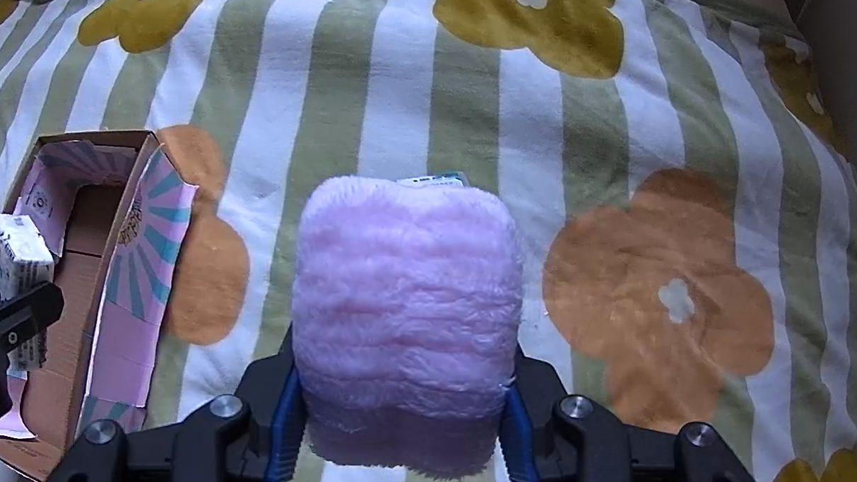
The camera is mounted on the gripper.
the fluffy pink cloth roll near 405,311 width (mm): 48
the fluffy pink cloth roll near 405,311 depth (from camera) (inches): 3
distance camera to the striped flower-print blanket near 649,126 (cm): 39
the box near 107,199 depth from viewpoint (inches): 16
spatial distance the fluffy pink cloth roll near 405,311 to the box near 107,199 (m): 0.46
